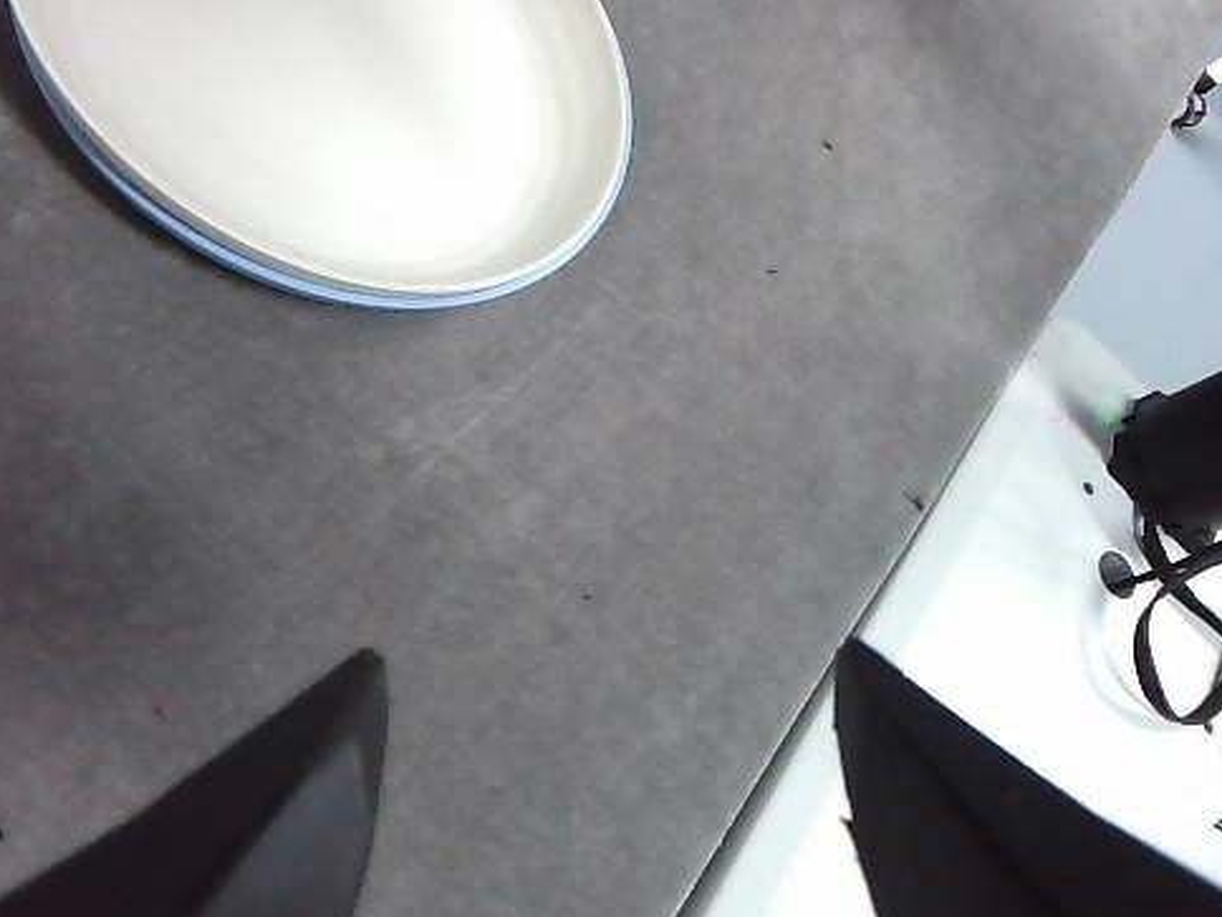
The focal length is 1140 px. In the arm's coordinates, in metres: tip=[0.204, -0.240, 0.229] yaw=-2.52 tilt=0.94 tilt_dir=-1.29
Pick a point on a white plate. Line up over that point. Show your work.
White plate: pixel (296, 3)
Spot straight below the gripper: (273, 889)
Offset right in the picture ≈ -0.034 m (measured parallel to the ground, though from here the point appears right of the landing spot)
Offset up in the picture ≈ 0.273 m
Picture right, in the arm's axes = (cos(yaw), sin(yaw)) = (cos(-2.52), sin(-2.52)) = (-0.813, -0.582)
Picture up, in the arm's axes = (-sin(yaw), cos(yaw)) = (0.582, -0.813)
Move = offset right × picture right + offset up × picture up = -0.034 × (-0.813, -0.582) + 0.273 × (0.582, -0.813) = (0.187, -0.202) m
Target = tip + move = (0.204, -0.240) + (0.187, -0.202) = (0.391, -0.442) m
Length of the move = √(0.187² + (-0.202)²) = 0.275 m
Already lined up (within 0.02 m)? 0.275 ≥ 0.02, so no
